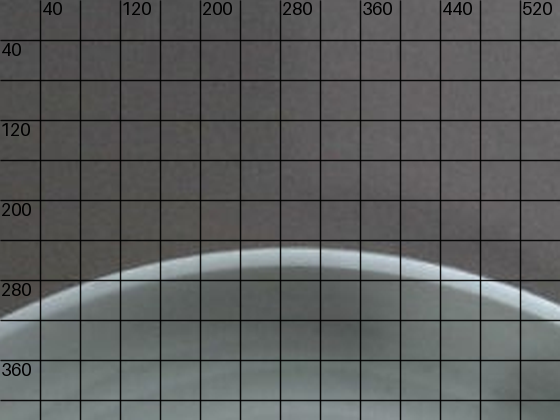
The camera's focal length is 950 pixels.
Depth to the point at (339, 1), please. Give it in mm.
About 180 millimetres.

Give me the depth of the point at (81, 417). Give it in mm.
About 166 millimetres.

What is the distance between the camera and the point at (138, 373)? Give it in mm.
About 164 millimetres.

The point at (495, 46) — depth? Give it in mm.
About 176 millimetres.

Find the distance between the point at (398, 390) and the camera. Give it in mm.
About 165 millimetres.

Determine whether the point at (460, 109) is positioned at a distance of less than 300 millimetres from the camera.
Yes.

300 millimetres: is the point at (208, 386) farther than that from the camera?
No.

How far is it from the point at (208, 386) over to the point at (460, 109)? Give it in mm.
About 68 millimetres.

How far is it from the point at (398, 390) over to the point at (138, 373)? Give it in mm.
About 45 millimetres.

